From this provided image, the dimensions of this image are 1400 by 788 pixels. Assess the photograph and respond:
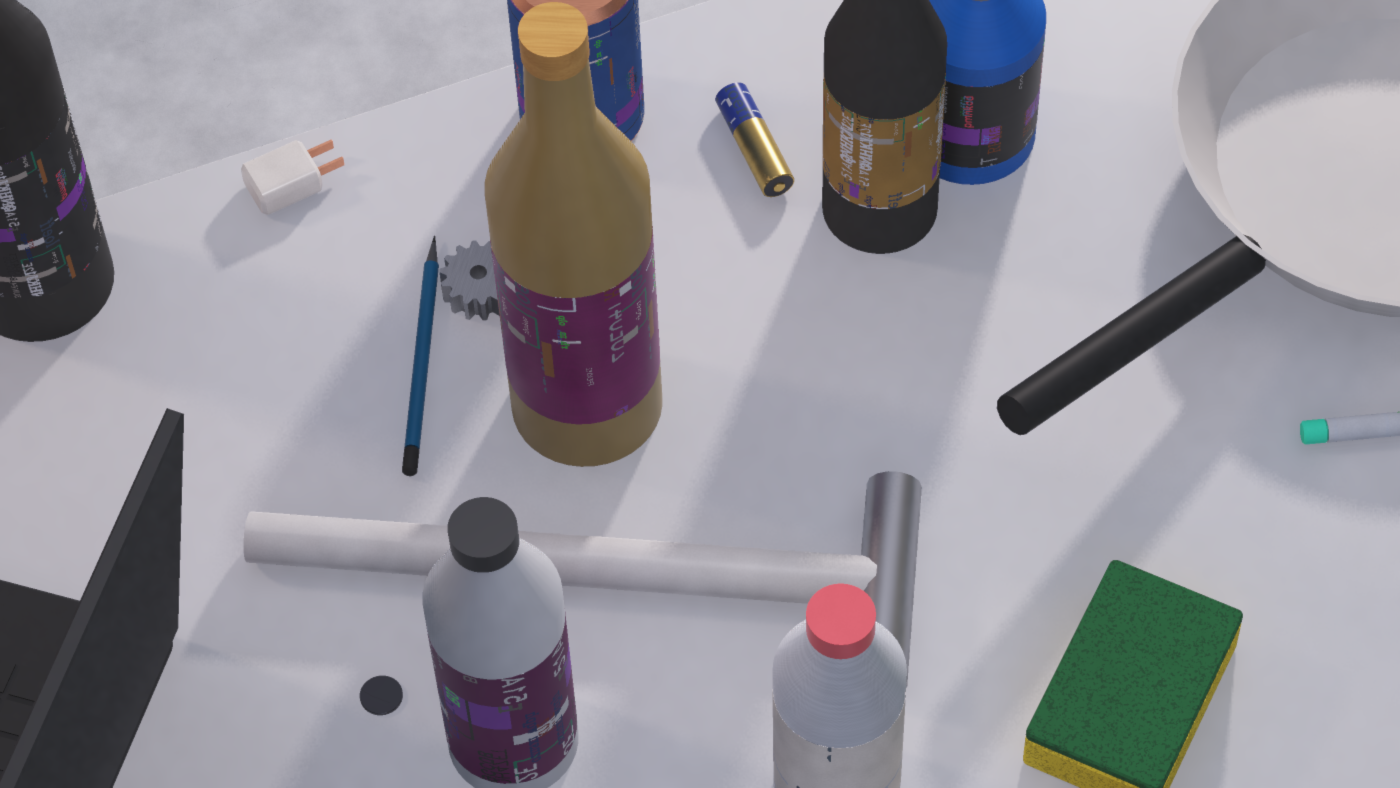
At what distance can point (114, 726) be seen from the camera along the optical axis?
1.63m

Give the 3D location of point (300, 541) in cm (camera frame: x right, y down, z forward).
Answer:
(-19.3, 7.1, 173.0)

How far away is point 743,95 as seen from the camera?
73.83 inches

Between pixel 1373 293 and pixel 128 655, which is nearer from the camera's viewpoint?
pixel 128 655

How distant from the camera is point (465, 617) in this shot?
5.097 feet

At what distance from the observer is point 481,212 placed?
186.1cm

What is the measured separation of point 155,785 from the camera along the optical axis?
168.8cm

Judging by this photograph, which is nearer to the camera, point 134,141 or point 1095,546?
point 1095,546

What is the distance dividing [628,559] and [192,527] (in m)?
0.22

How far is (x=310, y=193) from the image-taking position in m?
1.86

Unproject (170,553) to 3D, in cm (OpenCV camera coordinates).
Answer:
(-24.0, 7.2, 162.7)

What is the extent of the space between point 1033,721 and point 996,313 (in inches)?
9.86

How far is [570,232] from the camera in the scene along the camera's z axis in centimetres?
161.3

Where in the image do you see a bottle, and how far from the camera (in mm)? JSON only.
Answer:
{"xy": [573, 259], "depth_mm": 1624}

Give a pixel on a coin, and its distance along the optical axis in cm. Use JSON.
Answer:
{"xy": [381, 695], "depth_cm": 170.8}

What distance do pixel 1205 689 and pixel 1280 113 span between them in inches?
14.22

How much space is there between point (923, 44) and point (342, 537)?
0.37 m

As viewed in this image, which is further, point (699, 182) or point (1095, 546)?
point (699, 182)

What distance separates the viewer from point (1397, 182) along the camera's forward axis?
1853mm
